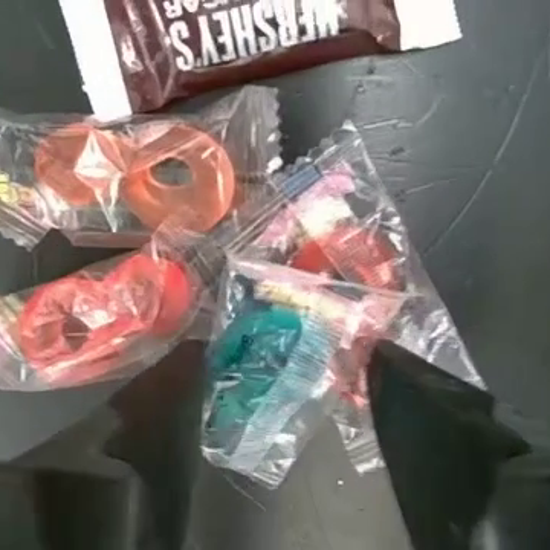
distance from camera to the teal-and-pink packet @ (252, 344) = 10 cm
